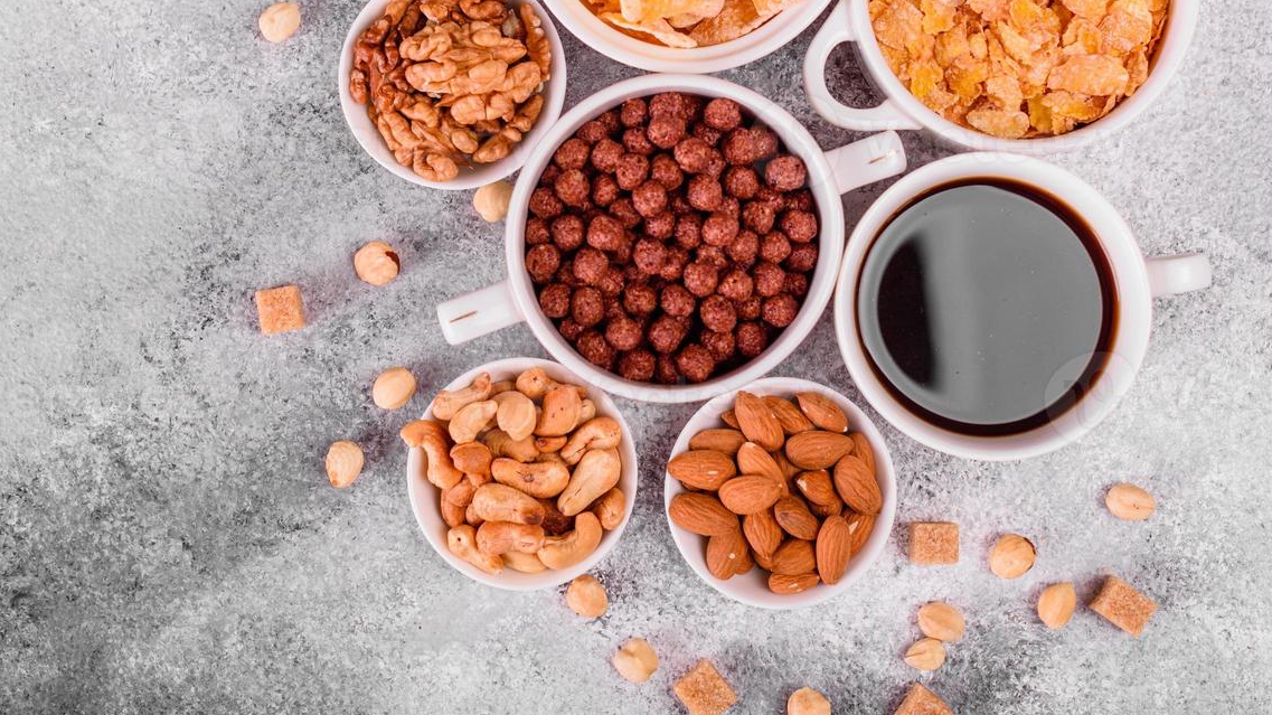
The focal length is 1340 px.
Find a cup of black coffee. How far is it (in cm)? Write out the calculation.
Location: (997, 307)
Edges: (836, 316), (1211, 280)
Size in pixels = sqrt((1211 - 836)^2 + (316 - 280)^2) = 377 px
Actual size: about 13.7 cm
Distance from the camera = focal length * actual size / size in pixels = 1340 * 13.7 / 377 = 48.7 cm
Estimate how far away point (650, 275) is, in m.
0.486
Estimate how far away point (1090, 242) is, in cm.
49.0
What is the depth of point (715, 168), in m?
0.476
